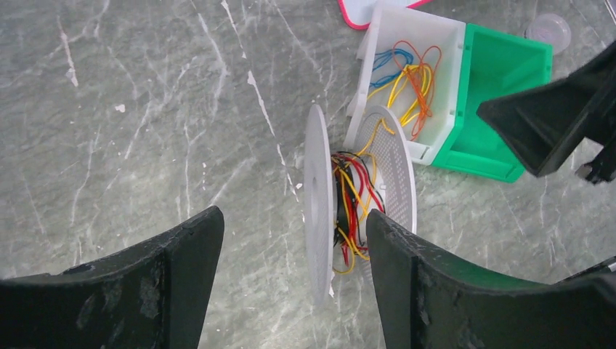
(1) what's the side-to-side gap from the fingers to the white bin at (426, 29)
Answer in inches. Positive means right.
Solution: +6.3
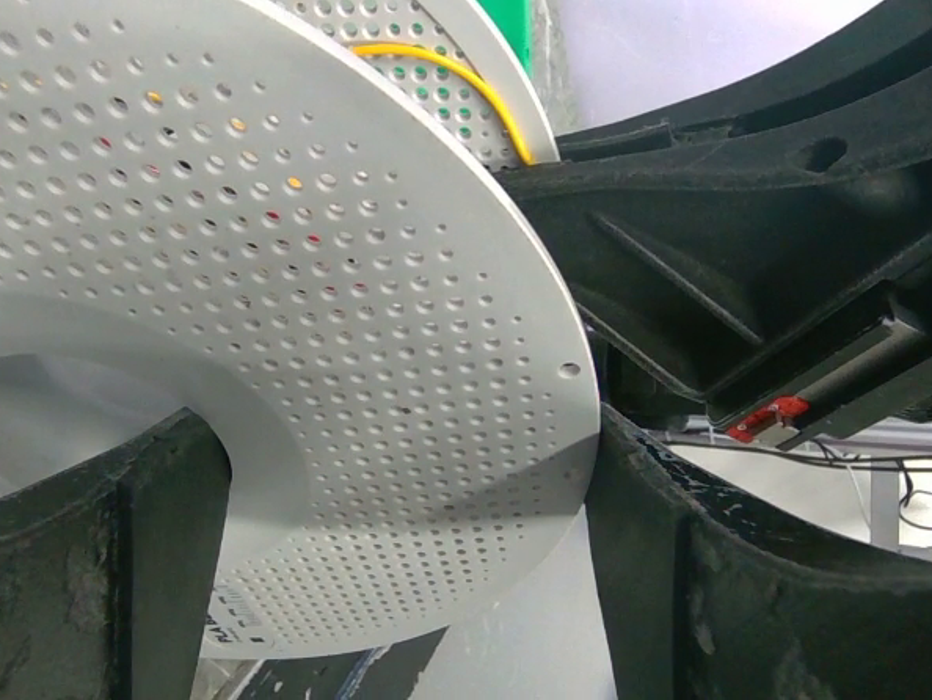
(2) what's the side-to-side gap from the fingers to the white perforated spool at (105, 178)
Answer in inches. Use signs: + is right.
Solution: -1.5
